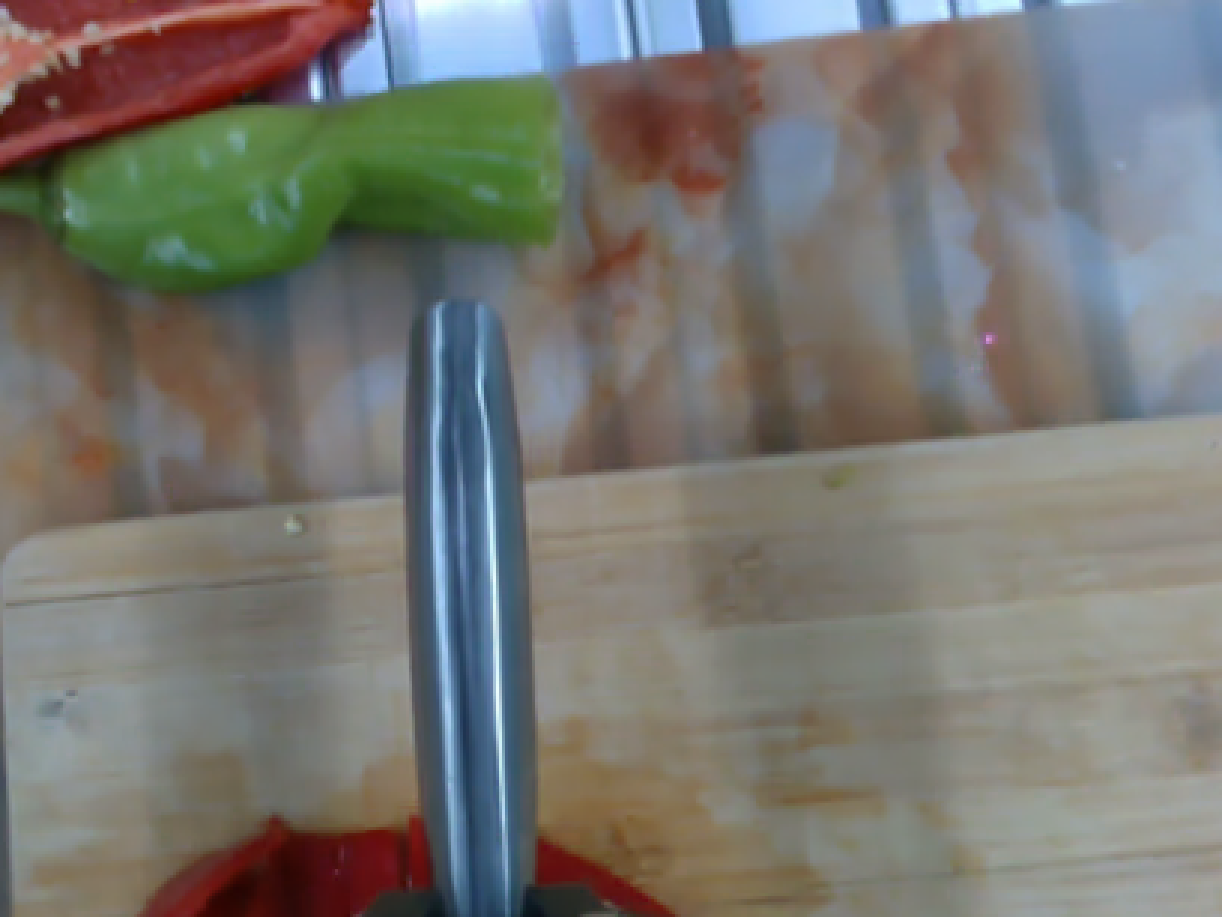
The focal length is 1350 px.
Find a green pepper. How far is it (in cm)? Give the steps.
Pixel: (201, 204)
Endpoints: (223, 111), (246, 280)
Apparent size = sqrt((246 - 223)^2 + (280 - 111)^2) = 171 px
Physical size: about 4.0 cm
Distance from the camera = focal length * physical size / apparent size = 1350 * 4.0 / 171 = 31.6 cm
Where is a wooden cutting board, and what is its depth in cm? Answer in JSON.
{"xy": [993, 688], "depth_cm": 30.1}
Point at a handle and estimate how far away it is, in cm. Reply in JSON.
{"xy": [473, 739], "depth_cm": 15.5}
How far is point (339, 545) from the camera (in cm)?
31.5
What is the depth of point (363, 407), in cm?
33.7
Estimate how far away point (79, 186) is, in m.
0.317
